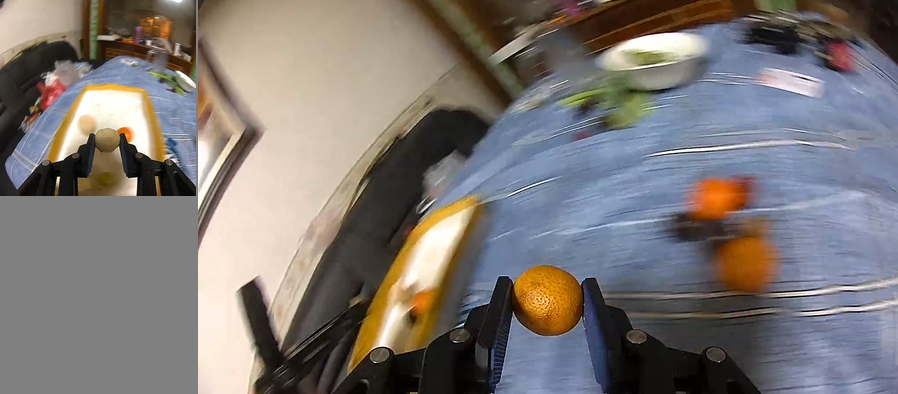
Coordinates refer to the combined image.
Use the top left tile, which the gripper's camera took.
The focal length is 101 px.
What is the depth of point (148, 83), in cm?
38.8
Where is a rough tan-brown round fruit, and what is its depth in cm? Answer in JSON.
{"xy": [107, 140], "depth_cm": 11.1}
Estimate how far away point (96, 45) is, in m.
1.160
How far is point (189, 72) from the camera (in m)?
0.857
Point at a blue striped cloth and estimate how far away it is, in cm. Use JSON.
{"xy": [181, 114], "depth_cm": 26.4}
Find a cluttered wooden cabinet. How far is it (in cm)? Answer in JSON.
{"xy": [140, 49], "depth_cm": 94.2}
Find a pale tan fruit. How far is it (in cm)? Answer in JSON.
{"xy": [87, 124], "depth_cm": 19.6}
